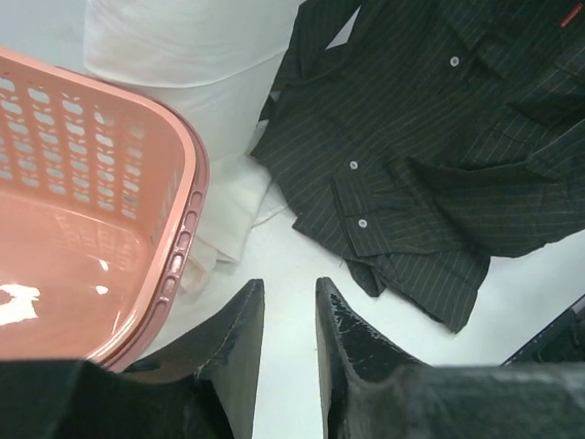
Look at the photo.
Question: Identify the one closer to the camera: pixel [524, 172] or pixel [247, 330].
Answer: pixel [247, 330]

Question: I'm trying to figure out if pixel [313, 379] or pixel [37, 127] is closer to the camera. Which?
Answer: pixel [37, 127]

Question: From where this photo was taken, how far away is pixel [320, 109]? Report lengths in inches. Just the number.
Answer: 21.0

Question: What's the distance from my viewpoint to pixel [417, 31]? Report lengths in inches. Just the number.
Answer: 20.5

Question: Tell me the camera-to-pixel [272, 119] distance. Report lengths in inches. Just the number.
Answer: 20.3

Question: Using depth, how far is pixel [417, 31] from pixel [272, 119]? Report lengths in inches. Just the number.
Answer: 8.9

